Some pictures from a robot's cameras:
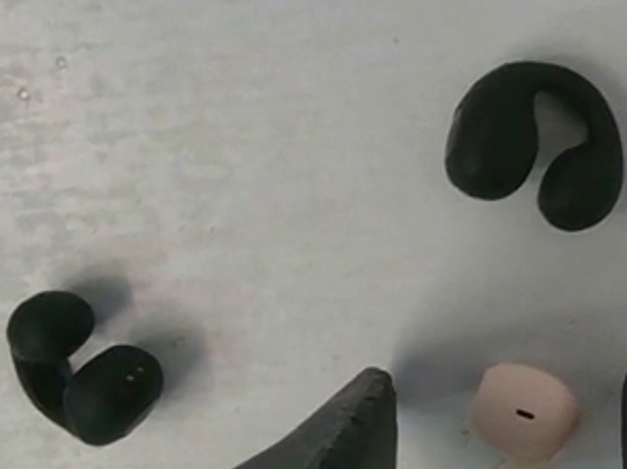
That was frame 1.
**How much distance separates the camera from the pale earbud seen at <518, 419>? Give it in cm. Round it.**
Approx. 14cm

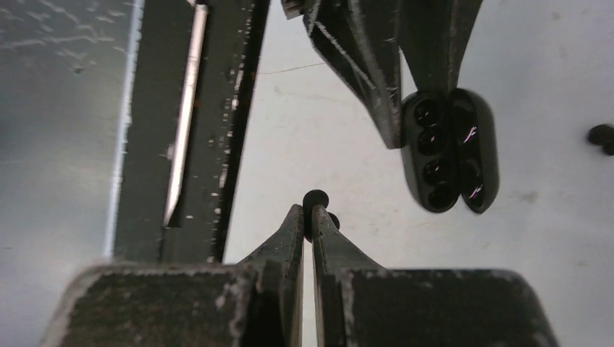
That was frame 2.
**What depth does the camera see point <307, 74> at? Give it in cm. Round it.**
Approx. 30cm

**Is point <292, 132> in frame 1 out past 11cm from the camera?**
Yes

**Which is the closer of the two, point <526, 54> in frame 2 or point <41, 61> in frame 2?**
Point <526, 54> in frame 2

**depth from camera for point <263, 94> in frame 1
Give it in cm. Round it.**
Approx. 14cm

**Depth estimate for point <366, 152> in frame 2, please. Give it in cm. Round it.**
Approx. 29cm

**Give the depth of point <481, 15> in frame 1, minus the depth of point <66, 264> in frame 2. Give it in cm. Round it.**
-23cm

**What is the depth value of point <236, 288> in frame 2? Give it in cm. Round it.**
Approx. 3cm

